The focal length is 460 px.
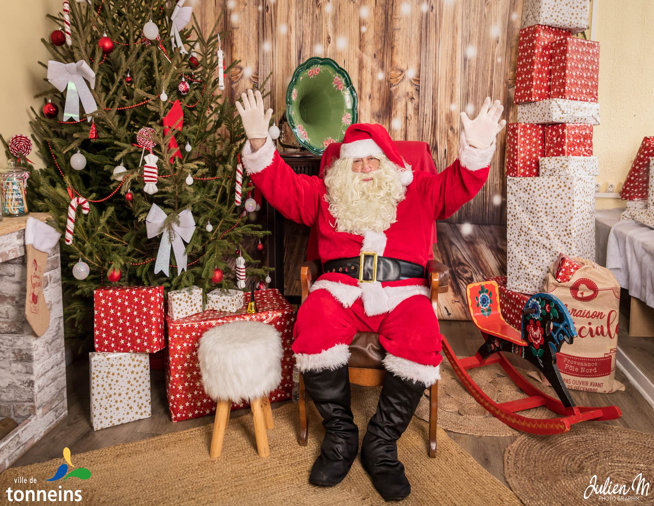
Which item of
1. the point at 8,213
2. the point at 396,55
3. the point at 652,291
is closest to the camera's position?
the point at 8,213

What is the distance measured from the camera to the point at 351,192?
6.54ft

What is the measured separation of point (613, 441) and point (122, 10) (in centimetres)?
269

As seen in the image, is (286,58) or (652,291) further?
(286,58)

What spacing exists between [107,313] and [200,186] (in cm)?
69

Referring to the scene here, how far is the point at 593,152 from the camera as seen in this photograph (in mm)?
3129

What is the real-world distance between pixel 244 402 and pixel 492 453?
1.05 metres

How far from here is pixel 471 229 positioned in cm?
313

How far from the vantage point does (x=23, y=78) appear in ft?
6.74

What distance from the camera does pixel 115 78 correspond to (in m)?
1.93

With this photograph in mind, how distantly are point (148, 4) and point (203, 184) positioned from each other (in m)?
0.83

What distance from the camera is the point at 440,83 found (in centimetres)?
303

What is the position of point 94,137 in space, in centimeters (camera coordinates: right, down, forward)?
(-96, -48, 190)

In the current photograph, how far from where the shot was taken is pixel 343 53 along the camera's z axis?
10.1ft

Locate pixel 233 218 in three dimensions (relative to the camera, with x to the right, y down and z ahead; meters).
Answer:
(-0.44, -0.16, 2.17)

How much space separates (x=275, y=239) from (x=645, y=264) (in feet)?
6.95

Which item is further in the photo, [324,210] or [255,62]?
[255,62]

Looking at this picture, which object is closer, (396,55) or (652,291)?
(652,291)

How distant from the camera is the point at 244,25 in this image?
3.05 meters

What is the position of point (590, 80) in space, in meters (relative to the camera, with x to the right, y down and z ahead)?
(1.49, -0.98, 2.62)

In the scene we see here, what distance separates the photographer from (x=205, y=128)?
2205 mm

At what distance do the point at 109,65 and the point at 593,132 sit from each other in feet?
9.69

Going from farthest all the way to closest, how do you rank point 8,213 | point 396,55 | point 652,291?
point 396,55, point 652,291, point 8,213
